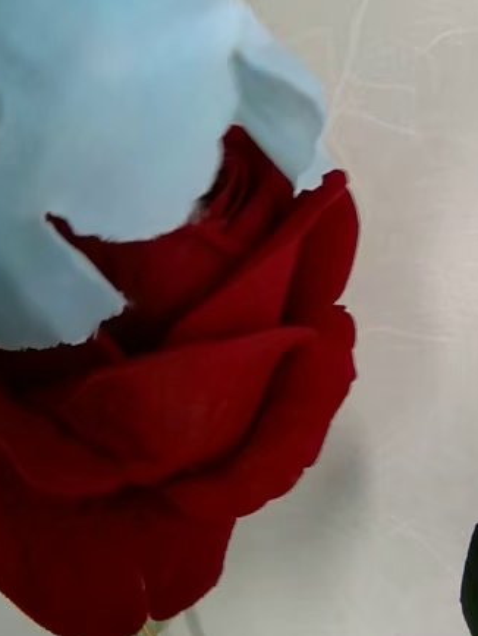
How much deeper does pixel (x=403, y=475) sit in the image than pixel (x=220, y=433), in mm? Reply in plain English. It's 63 millimetres farther away.
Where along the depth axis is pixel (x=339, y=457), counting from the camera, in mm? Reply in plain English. Depth: 155 millimetres.
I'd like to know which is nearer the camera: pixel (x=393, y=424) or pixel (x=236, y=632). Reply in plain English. It's pixel (x=393, y=424).
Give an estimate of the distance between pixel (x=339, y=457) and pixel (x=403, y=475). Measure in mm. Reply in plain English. Somewhere around 17 millimetres.
